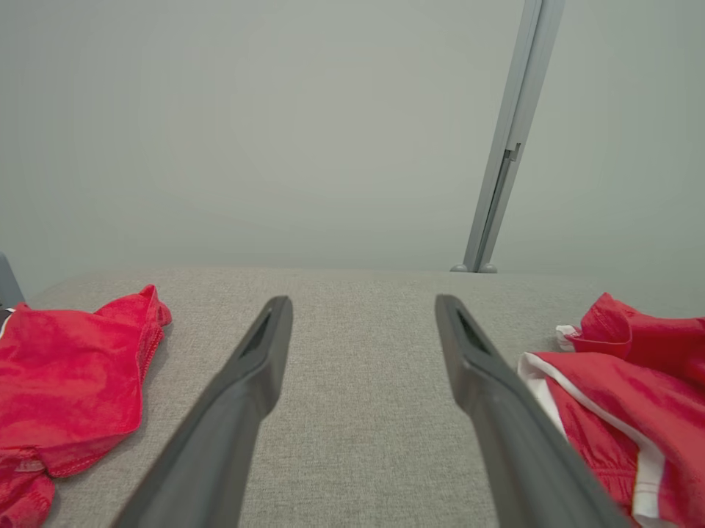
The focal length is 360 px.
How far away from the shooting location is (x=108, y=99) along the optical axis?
606mm

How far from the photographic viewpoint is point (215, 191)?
686 millimetres

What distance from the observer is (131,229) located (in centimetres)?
70.7

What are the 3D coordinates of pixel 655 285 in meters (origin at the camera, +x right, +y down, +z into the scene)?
(0.455, 0.032, 0.506)

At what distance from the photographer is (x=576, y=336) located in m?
0.29

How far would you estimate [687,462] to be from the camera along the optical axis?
151mm

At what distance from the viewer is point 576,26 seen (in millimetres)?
599

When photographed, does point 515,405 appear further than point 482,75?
No

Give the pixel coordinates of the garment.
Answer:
(695, 395)

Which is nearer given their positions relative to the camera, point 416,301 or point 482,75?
point 416,301

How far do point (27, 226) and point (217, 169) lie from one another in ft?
1.25

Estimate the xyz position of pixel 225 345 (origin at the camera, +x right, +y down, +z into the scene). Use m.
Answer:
(-0.107, 0.070, 0.308)

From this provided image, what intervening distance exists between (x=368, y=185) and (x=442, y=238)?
0.20m

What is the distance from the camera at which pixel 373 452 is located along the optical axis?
225mm

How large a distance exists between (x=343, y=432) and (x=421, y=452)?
5.3cm

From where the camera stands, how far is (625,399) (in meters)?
0.19

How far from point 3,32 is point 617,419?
35.00 inches

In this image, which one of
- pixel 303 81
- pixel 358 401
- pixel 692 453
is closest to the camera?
pixel 692 453
